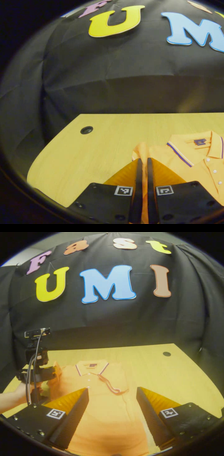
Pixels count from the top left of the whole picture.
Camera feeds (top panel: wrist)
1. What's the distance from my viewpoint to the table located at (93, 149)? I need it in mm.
268 millimeters.
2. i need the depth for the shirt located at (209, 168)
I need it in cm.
9.5 centimeters.
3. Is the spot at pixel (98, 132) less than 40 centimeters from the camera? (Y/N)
Y.
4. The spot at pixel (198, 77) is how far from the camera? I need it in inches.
10.3 inches.
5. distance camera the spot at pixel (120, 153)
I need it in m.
0.231 meters.
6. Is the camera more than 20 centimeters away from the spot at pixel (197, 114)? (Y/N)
Y.
